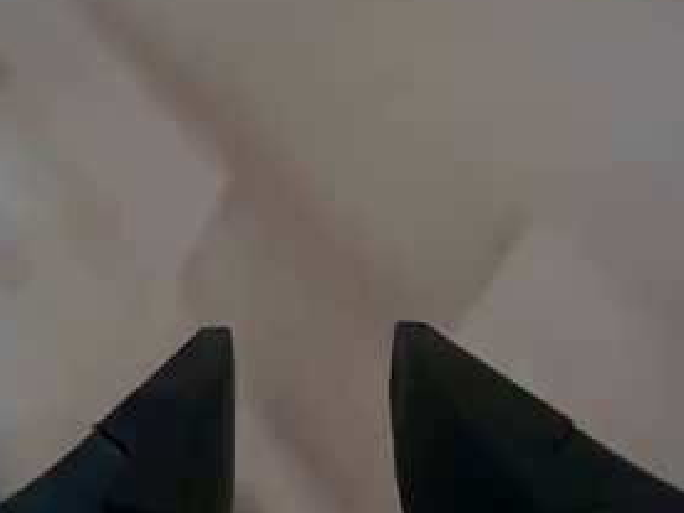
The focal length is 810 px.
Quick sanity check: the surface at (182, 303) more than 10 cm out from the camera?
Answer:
Yep
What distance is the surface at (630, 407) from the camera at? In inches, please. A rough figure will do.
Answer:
~7 in
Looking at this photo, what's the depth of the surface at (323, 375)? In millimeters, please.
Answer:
~213 mm
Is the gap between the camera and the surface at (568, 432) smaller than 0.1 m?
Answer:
Yep
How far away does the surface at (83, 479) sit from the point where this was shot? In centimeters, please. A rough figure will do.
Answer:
~6 cm
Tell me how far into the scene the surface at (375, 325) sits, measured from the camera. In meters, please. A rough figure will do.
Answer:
~0.20 m
